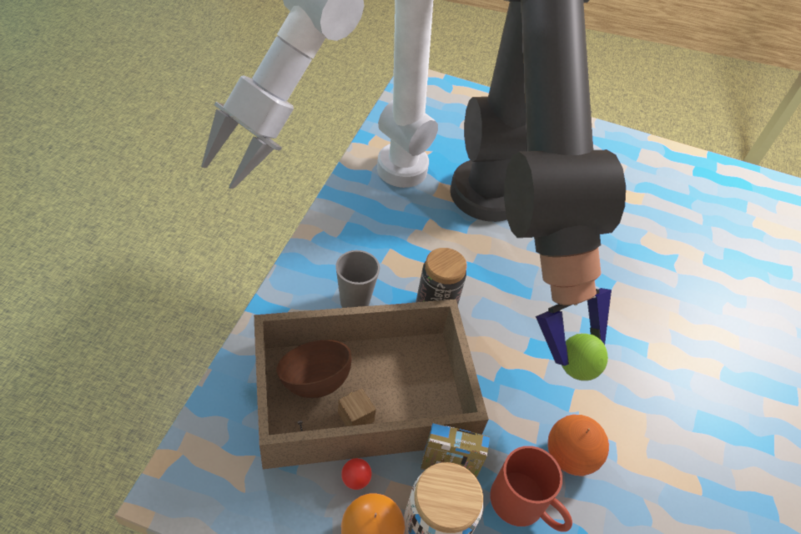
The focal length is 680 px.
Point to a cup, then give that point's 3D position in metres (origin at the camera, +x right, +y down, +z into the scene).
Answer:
(356,272), at (-0.070, 0.009, 1.076)

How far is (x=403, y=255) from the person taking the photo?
46.00 inches

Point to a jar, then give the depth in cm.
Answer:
[442, 276], 98.9 cm

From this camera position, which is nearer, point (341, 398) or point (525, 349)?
point (341, 398)

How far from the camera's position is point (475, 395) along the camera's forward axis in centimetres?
92.4

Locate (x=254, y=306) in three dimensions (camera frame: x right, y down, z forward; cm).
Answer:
(-23.0, 6.3, 106.9)

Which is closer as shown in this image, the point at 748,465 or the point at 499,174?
the point at 748,465

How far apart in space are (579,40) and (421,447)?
0.583 metres

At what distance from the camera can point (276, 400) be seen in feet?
3.171

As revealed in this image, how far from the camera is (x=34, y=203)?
7.222 ft

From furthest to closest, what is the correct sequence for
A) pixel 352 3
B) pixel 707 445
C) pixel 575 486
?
pixel 707 445, pixel 575 486, pixel 352 3

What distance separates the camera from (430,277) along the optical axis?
1.006 meters

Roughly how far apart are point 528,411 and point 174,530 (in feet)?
1.669

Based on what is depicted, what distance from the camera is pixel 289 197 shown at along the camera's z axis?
2336mm

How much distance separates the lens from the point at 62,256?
2077mm

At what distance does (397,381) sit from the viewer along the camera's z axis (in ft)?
3.303

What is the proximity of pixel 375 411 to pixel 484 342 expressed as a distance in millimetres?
214

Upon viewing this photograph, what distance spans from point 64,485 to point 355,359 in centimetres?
104.5

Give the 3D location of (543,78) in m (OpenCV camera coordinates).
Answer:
(0.183, -0.240, 0.864)
